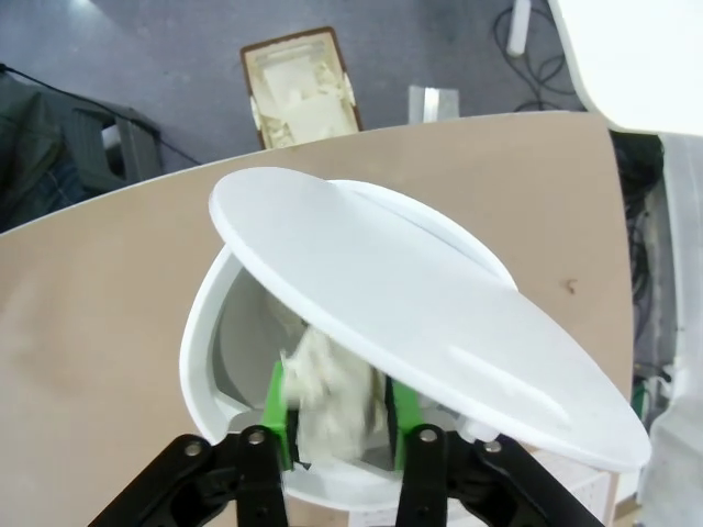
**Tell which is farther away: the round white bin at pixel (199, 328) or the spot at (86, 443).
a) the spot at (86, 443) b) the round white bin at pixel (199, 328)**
a

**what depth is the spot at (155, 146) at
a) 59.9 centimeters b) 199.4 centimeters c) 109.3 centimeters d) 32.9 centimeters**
c

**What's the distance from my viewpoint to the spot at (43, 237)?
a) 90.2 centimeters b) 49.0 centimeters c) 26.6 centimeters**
c

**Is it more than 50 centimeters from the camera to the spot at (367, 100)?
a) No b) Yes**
b

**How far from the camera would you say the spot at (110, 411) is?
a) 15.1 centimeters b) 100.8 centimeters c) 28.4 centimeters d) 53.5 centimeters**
c

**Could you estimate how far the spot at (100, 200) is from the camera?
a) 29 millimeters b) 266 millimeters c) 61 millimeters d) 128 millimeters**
b

